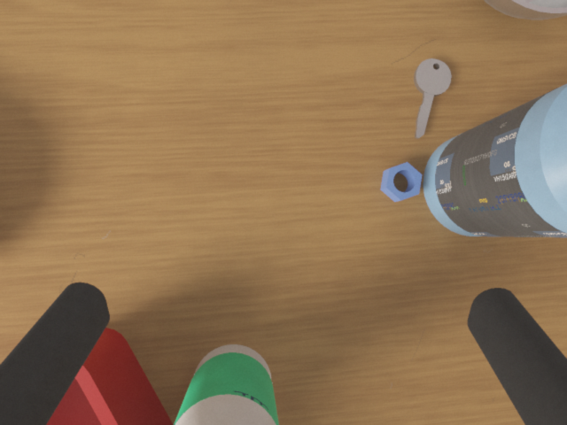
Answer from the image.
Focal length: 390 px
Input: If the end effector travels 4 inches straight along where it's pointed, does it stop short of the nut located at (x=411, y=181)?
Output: yes
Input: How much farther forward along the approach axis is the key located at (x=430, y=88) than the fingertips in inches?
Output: 6.7 inches
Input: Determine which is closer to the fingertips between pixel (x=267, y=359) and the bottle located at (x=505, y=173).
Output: the bottle located at (x=505, y=173)
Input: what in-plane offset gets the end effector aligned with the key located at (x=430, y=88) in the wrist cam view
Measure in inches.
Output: right: 3.3 inches; up: 1.0 inches
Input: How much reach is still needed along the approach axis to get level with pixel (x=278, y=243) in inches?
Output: 4.7 inches
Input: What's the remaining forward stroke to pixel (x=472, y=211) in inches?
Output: 4.0 inches
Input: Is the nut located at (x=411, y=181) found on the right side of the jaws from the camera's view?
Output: yes
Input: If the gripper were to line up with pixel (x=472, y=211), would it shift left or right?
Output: right
